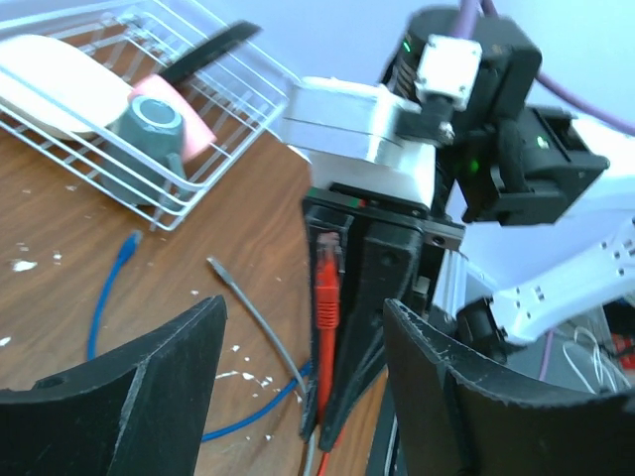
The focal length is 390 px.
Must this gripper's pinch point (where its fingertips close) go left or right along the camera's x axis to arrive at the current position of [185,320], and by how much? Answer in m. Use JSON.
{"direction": "left", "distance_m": 0.033}

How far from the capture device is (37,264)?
15.53 inches

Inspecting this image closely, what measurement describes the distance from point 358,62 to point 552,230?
487mm

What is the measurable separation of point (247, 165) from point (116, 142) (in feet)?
0.902

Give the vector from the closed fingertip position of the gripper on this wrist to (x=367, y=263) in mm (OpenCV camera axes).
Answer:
(28, -14, 28)

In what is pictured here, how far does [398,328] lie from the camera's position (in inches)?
4.51

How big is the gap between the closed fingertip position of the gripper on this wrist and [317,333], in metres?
0.054

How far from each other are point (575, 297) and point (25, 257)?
600 mm

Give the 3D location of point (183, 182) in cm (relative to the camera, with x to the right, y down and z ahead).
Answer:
(-14.8, -6.1, 40.4)

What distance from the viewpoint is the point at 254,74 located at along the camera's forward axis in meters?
0.728

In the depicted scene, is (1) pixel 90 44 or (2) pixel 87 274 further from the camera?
(1) pixel 90 44

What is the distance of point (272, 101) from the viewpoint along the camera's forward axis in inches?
29.21

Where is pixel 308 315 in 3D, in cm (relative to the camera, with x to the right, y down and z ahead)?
(-2.2, 10.4, 54.2)

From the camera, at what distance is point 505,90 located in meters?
0.203

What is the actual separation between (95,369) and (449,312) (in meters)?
0.692

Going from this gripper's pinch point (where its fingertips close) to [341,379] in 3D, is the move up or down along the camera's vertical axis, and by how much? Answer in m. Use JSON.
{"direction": "down", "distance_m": 0.045}

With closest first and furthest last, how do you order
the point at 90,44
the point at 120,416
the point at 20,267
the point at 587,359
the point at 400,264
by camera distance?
1. the point at 120,416
2. the point at 400,264
3. the point at 20,267
4. the point at 90,44
5. the point at 587,359

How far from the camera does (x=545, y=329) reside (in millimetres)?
480

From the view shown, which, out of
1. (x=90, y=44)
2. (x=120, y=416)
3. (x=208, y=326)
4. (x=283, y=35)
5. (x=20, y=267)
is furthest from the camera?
(x=283, y=35)

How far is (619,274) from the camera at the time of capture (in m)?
0.410

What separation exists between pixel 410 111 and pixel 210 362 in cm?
10.9

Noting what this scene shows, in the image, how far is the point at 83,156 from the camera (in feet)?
1.561

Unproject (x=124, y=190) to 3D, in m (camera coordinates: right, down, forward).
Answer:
(-0.235, -0.059, 0.452)

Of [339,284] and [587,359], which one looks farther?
[587,359]

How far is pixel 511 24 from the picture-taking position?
0.199 metres

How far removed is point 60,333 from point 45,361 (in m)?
0.028

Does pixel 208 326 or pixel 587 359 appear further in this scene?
pixel 587 359
